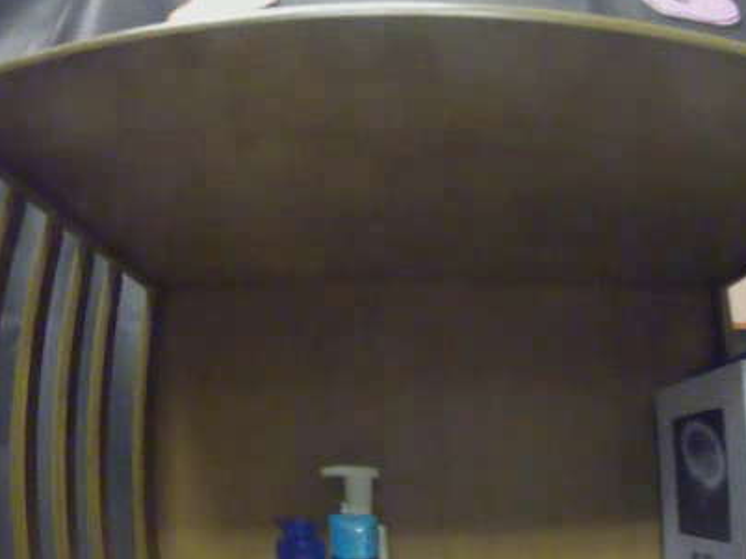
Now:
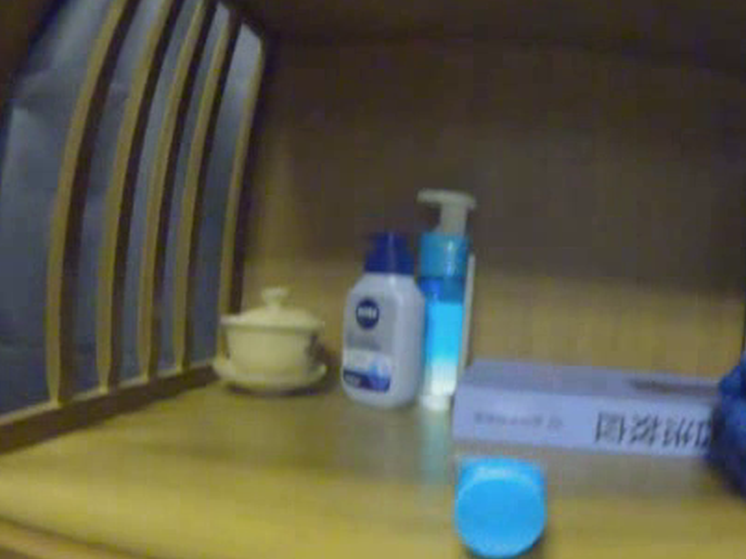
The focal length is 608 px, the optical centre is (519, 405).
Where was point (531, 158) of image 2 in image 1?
[427, 406]
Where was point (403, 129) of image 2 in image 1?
[297, 382]
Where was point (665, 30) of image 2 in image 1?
[546, 256]
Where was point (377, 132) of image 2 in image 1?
[272, 387]
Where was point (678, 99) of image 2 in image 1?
[566, 322]
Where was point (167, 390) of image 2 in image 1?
out of view
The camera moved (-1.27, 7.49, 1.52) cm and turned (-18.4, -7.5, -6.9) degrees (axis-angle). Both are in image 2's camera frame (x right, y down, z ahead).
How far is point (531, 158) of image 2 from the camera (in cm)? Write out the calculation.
In image 1: (427, 406)
Lens distortion: too large to triangulate
Estimated depth ≈ 48.9 cm
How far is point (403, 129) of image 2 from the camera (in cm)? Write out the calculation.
In image 1: (297, 382)
Lens distortion: too large to triangulate
Estimated depth ≈ 47.7 cm
